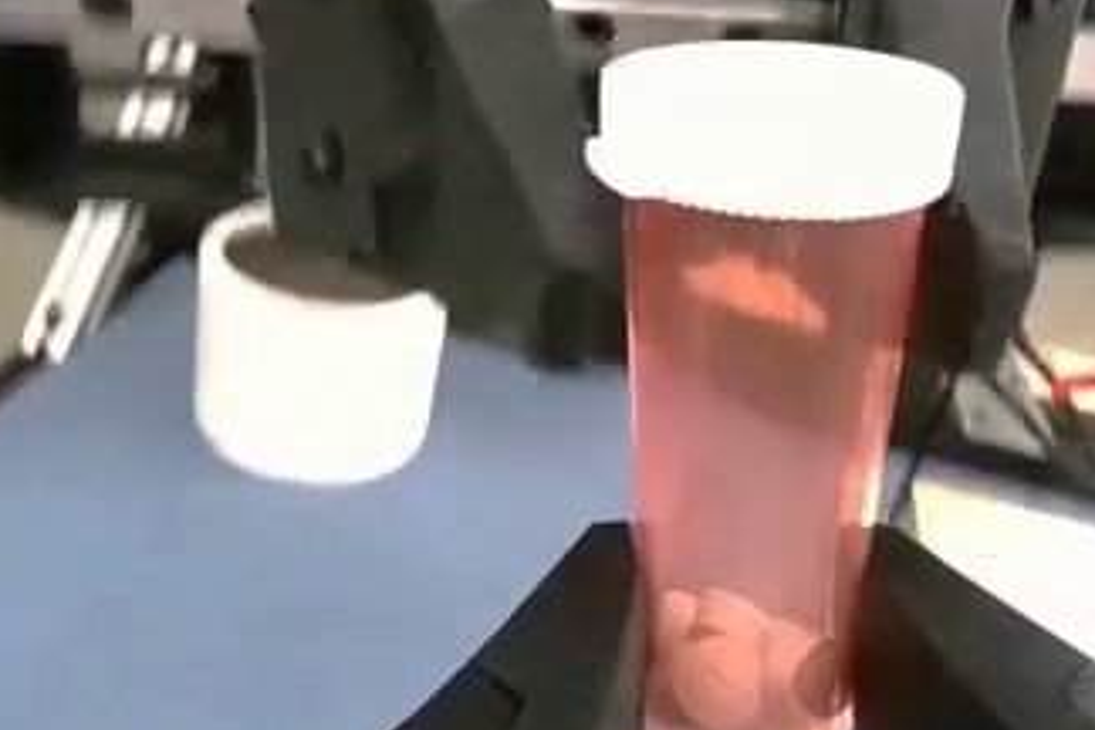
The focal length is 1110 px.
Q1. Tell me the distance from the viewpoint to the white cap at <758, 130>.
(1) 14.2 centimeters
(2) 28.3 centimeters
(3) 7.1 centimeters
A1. 3

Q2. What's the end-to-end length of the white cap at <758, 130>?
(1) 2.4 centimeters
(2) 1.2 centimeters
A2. 1

